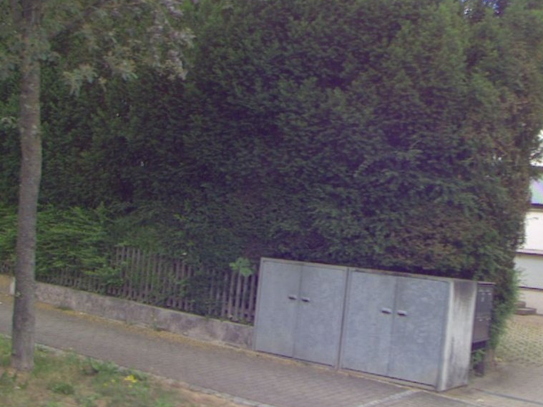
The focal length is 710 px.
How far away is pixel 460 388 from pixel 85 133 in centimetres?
685

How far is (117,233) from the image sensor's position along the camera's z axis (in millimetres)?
11339

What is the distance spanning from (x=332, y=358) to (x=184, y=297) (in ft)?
8.75

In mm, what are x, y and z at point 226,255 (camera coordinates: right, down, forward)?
(-615, 693, 9936)

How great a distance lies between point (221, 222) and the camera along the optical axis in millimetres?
10075

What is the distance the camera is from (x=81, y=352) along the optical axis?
849cm

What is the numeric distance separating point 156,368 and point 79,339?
72.2 inches

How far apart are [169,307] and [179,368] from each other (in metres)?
2.73

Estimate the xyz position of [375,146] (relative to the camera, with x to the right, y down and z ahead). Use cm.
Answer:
(130, -68, 872)

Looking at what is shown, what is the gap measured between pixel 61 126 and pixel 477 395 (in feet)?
24.9

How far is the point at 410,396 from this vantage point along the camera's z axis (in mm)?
7464

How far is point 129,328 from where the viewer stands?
34.2 ft

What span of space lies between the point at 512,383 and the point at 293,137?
14.0 ft

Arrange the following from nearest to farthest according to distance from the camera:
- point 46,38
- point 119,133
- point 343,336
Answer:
point 46,38 → point 343,336 → point 119,133

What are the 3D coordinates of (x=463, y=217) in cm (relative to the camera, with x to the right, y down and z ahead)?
(243, 17, 872)

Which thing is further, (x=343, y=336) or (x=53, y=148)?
(x=53, y=148)

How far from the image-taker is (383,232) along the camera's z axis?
29.0 ft

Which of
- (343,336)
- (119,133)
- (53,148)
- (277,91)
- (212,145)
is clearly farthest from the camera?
(53,148)

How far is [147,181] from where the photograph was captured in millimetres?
10763

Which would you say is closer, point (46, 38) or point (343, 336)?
point (46, 38)

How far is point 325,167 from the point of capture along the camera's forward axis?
362 inches

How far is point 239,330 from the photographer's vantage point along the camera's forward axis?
9.59 metres

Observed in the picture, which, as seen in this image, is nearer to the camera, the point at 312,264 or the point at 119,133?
the point at 312,264
